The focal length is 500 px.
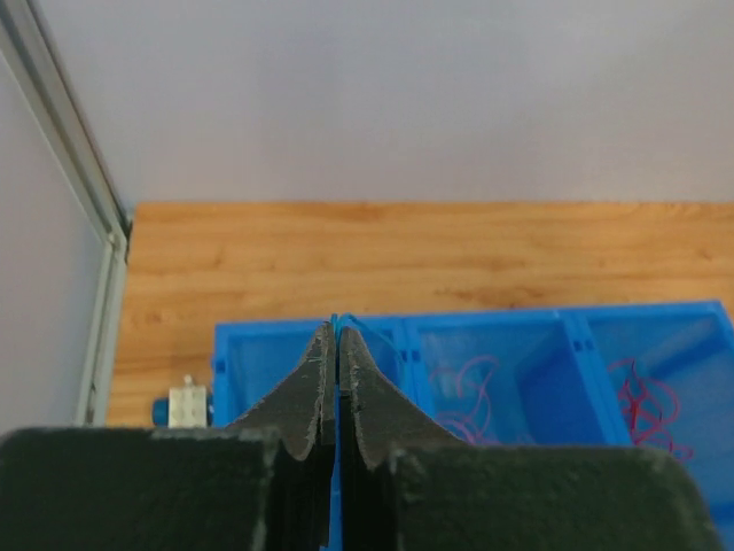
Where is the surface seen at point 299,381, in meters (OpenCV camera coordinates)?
(-0.014, 0.021, 0.099)

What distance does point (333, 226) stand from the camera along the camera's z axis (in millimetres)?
588

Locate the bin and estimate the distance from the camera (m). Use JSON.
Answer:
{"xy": [491, 317], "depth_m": 0.426}

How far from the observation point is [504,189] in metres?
0.626

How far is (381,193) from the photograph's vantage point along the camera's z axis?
0.604m

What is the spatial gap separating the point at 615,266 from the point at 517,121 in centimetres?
22.9

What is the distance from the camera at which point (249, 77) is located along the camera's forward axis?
445 mm

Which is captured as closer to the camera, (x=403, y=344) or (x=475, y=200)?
(x=403, y=344)

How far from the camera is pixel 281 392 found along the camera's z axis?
3.69 inches

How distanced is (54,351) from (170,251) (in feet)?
0.520

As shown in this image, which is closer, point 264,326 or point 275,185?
point 264,326

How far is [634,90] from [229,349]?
46.9cm

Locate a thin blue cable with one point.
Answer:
(343, 320)

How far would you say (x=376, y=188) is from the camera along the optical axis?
598 mm

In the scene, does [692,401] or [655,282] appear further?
[655,282]

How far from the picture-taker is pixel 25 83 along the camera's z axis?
0.384 meters

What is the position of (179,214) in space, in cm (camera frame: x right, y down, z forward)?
(-21.8, -7.1, 56.5)

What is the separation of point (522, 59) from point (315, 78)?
192 mm

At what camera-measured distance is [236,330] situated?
1.271 feet
